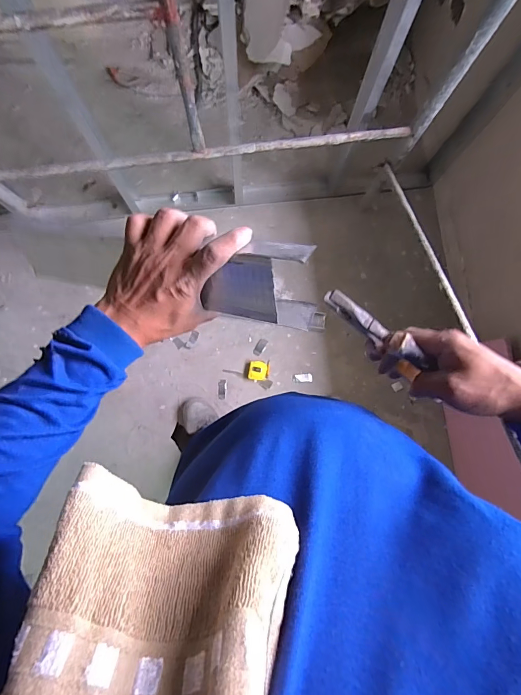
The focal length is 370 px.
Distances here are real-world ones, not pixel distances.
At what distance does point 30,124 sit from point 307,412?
1.900 meters

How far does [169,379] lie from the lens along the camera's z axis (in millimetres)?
1385

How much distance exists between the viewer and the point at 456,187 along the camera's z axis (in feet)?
4.353

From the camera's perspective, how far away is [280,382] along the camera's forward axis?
1.376 metres

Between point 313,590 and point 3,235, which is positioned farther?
point 3,235

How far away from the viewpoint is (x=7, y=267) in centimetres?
140.4

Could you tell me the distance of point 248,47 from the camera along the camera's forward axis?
1.415 m

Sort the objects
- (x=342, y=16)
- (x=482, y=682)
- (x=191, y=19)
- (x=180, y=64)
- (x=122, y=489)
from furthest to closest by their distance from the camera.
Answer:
(x=191, y=19), (x=342, y=16), (x=180, y=64), (x=122, y=489), (x=482, y=682)

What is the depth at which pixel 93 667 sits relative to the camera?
0.146m

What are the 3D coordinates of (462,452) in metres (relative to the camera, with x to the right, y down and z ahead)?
(0.686, 0.357, 1.247)

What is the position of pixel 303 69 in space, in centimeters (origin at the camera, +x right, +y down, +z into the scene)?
(16.9, -108.0, 142.7)

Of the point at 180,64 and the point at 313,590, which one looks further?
the point at 180,64

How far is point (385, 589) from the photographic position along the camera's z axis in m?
0.199

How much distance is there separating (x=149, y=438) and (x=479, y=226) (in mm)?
1393

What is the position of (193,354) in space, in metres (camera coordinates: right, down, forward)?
(-0.256, 0.026, 1.398)

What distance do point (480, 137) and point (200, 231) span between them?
1.290 metres

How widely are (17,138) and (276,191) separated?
3.815 ft

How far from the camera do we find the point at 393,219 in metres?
1.409

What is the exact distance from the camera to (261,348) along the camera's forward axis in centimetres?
140.2

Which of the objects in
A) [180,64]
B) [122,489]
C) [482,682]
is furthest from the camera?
[180,64]

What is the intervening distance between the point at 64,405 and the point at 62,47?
5.933 ft

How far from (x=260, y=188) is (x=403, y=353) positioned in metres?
1.303

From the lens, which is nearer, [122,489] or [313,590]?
[313,590]
